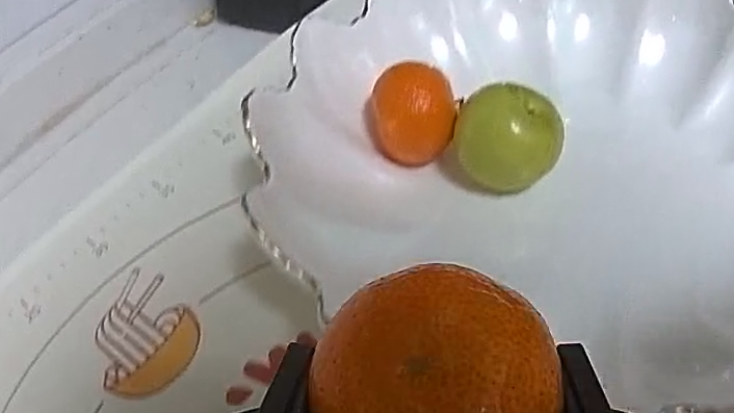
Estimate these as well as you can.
<question>in this photo, which way does the green fruit at (506, 140) have to slide to end up at the scalloped white bowl at (721, 215): right or left? Format: JSON</question>
<answer>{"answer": "right"}</answer>
<question>Is the green fruit at (506, 140) narrower than 80 millimeters or not? Format: JSON</question>
<answer>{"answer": true}</answer>
<question>On screen, must the scalloped white bowl at (721, 215) move down or up to reach the green fruit at (506, 140)? Format: JSON</question>
<answer>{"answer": "up"}</answer>
